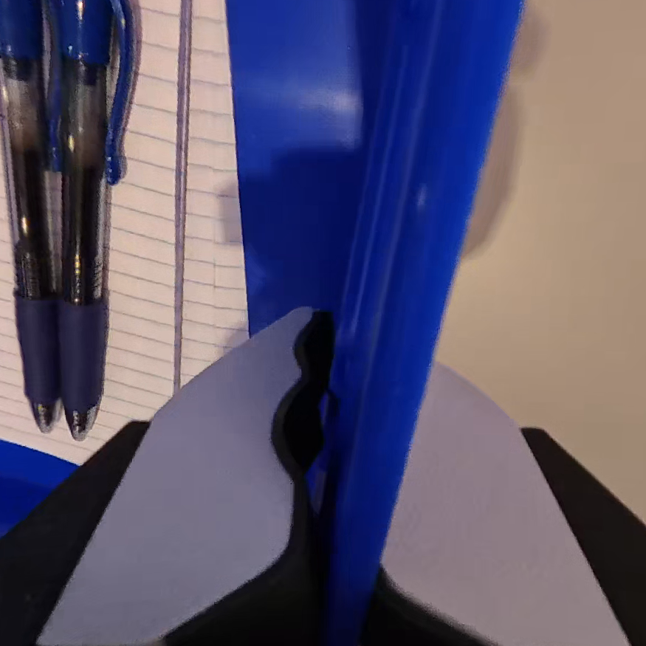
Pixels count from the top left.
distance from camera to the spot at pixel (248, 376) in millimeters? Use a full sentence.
From the viewpoint of this photo, the spot at pixel (248, 376) is 104 mm away.
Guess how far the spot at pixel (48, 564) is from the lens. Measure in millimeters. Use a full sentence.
The spot at pixel (48, 564) sits 69 mm from the camera.
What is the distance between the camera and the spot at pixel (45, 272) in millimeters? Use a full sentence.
The depth of the spot at pixel (45, 272) is 165 mm.
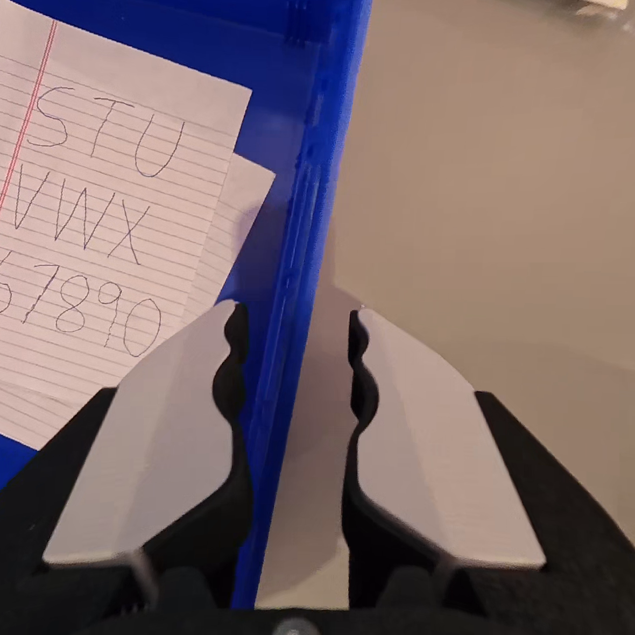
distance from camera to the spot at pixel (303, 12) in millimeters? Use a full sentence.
From the viewpoint of this photo, the spot at pixel (303, 12) is 214 mm away.
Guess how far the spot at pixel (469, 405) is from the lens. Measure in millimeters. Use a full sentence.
The spot at pixel (469, 405) sits 89 mm from the camera.
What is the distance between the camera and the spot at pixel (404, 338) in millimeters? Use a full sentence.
The depth of the spot at pixel (404, 338) is 111 mm.
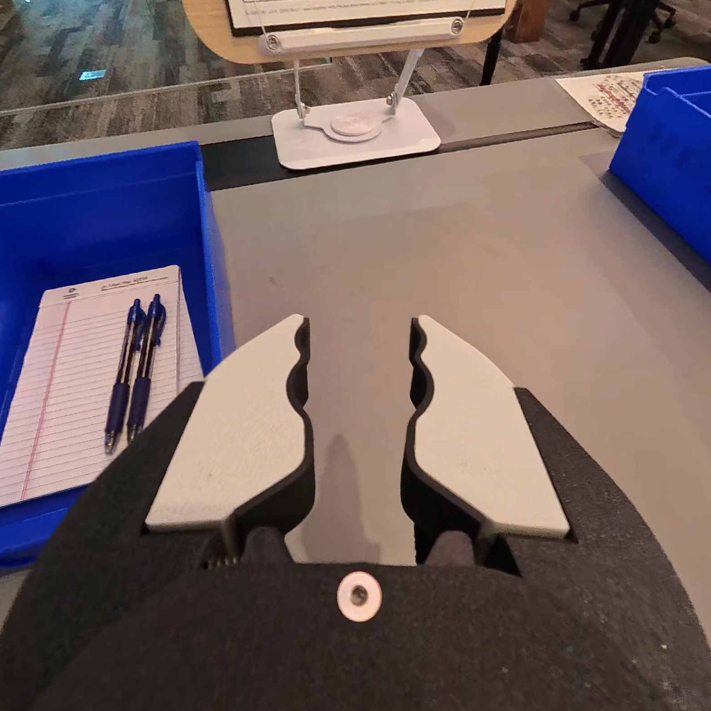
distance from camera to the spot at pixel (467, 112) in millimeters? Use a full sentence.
From the viewpoint of this photo, the spot at pixel (467, 112) is 543 mm away.
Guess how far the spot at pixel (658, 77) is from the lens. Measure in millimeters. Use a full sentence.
The spot at pixel (658, 77) sits 373 mm from the camera.
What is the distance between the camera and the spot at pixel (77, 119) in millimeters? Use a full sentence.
The depth of the spot at pixel (77, 119) is 2102 mm.
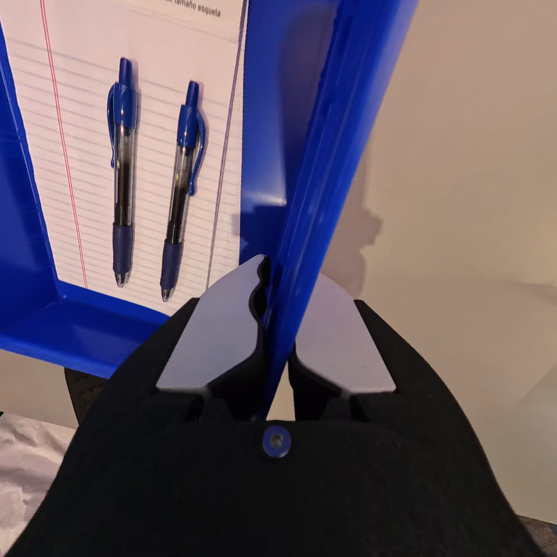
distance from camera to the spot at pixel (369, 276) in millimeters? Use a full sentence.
From the viewpoint of this photo, the spot at pixel (369, 276) is 169 mm away.
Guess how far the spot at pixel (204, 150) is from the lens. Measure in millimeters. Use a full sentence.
The spot at pixel (204, 150) sits 140 mm from the camera.
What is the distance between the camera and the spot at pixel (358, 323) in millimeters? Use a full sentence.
The depth of the spot at pixel (358, 323) is 83 mm.
